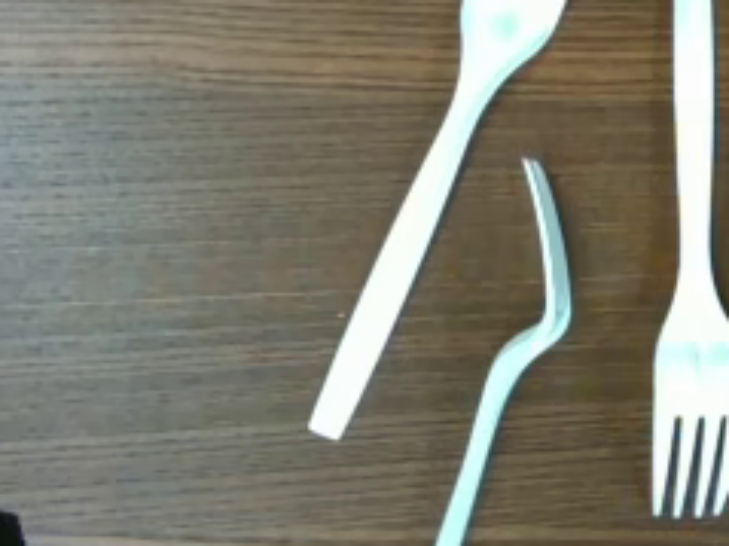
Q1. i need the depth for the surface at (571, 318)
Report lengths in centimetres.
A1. It's roughly 26.9 cm from the lens.

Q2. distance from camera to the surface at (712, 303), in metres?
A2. Roughly 0.259 m.

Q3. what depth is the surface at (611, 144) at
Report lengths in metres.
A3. Somewhere near 0.267 m.

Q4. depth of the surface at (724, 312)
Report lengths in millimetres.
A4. Estimated at 258 mm.

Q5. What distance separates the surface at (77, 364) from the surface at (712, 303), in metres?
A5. Just about 0.170 m.

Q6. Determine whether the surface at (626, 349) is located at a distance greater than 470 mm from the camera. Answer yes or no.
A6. no

